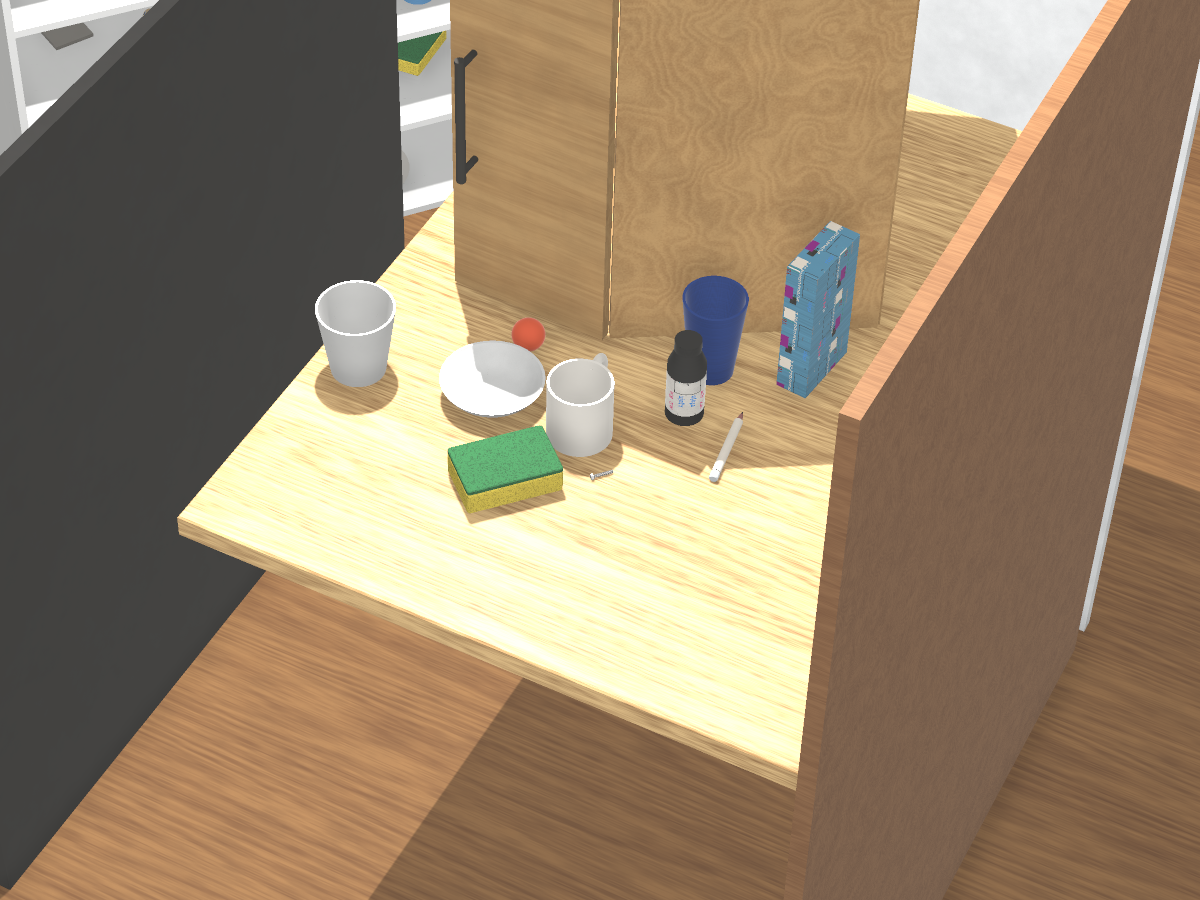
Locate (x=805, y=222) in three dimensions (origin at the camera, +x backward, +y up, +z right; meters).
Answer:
(-3.217, 0.246, 0.223)

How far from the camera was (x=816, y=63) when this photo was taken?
3.06 m

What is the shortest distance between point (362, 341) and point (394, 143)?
0.98 meters

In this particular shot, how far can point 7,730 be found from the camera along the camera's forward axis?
3.68 m

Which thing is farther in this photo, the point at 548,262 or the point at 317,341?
the point at 317,341

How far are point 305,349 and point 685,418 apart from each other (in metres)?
1.01

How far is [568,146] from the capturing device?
3139mm

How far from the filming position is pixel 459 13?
3094 millimetres

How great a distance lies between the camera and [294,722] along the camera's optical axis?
4.04 m

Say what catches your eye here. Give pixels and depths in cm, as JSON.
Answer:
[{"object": "sponge", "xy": [505, 469], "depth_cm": 312.7}, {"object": "bowl", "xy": [492, 378], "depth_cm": 326.4}]

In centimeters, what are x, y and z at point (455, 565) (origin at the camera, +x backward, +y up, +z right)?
(-307.8, -12.0, -15.0)

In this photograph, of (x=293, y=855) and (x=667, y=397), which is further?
(x=293, y=855)

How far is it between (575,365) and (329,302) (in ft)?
0.93

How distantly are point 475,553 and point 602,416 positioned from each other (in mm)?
207

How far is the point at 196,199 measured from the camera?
363.7 cm

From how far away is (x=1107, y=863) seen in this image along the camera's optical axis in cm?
390.8

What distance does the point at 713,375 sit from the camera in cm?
325.7
